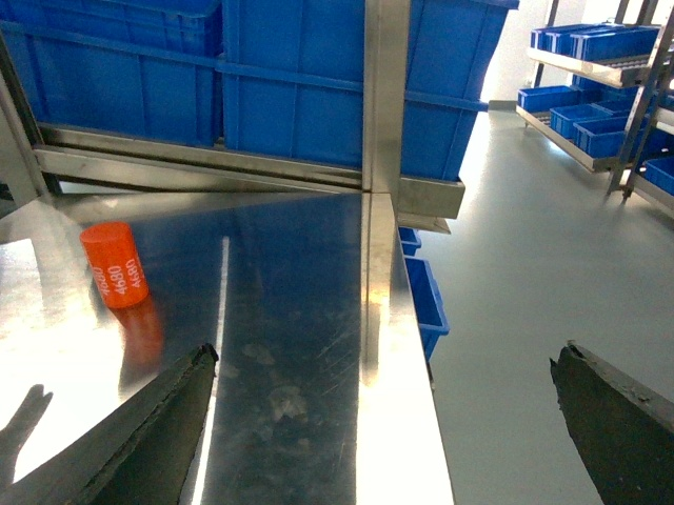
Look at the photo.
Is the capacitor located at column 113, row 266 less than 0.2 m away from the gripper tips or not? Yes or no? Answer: No
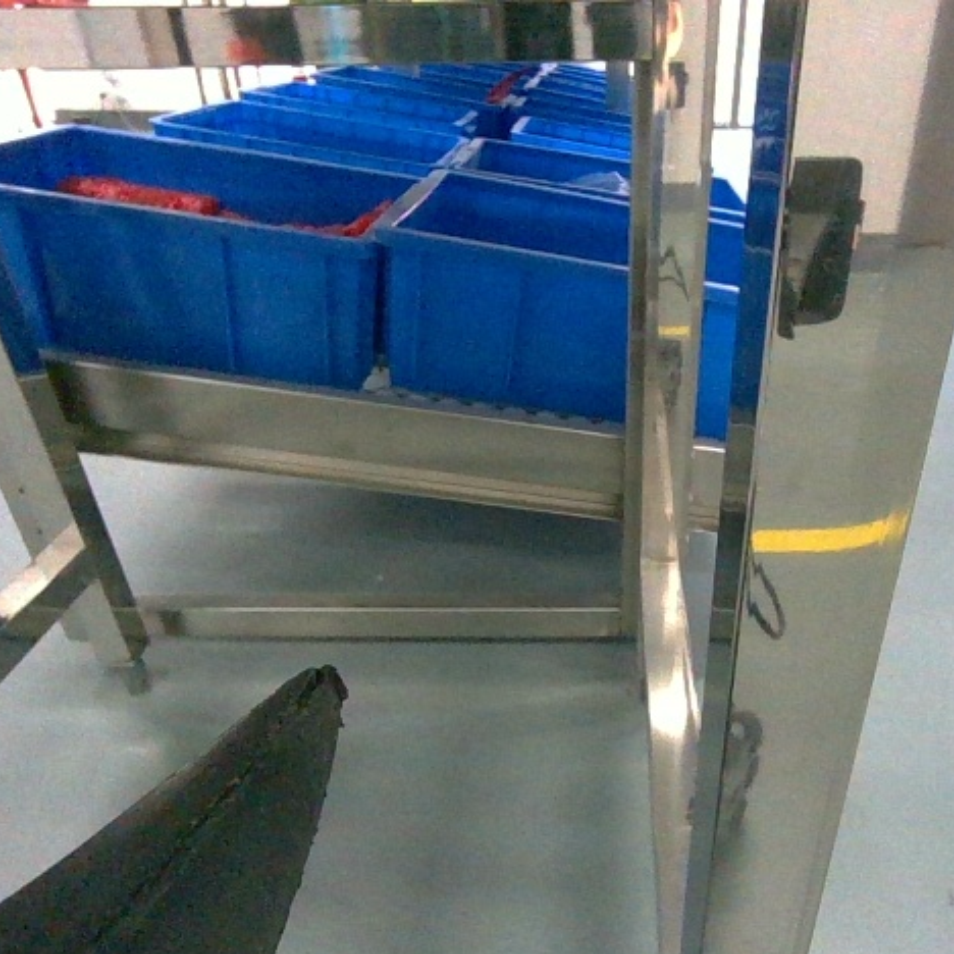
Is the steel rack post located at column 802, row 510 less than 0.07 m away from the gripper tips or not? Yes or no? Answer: No
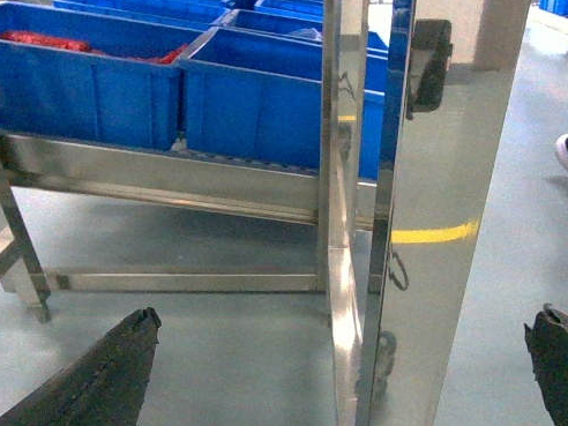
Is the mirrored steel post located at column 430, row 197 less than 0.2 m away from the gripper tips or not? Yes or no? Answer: Yes
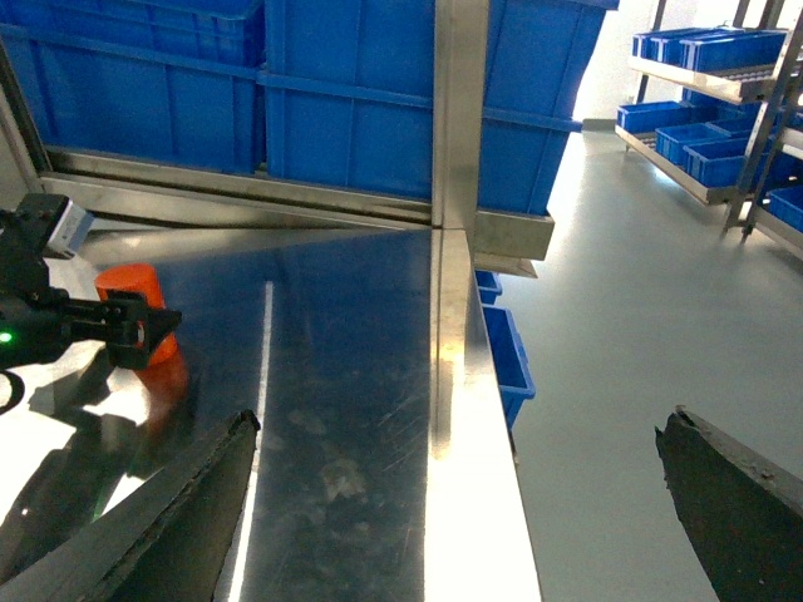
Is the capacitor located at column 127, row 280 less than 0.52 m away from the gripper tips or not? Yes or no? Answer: Yes
